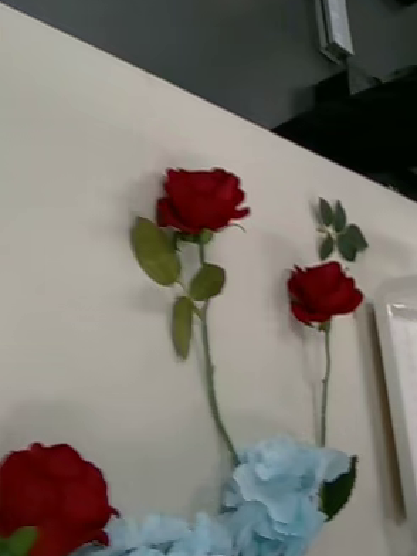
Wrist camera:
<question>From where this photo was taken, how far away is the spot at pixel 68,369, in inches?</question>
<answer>17.9 inches.</answer>
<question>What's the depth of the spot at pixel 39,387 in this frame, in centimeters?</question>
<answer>43.3 centimeters.</answer>
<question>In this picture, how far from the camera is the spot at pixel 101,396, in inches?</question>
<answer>18.6 inches.</answer>
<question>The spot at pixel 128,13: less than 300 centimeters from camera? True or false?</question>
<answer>True.</answer>
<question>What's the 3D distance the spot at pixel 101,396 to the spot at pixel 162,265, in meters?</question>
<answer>0.134 meters.</answer>
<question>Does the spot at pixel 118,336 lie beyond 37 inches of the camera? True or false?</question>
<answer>False.</answer>
